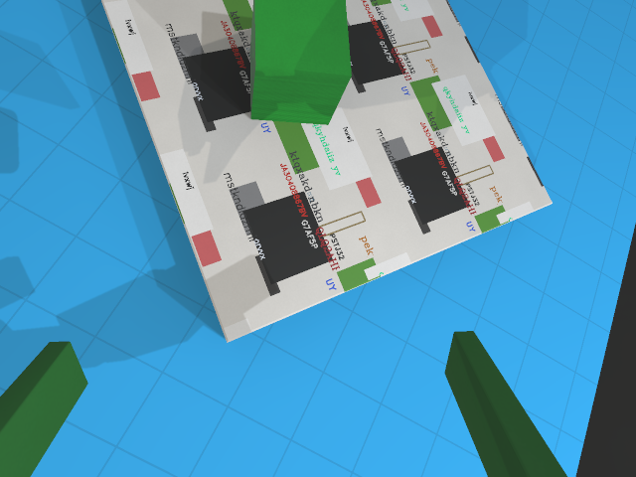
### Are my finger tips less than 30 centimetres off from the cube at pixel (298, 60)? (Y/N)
Y

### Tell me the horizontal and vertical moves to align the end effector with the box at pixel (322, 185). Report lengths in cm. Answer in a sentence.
Translate 2 centimetres right and 1 centimetre up.

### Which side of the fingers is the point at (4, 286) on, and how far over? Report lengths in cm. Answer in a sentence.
I'd say 12 centimetres left.

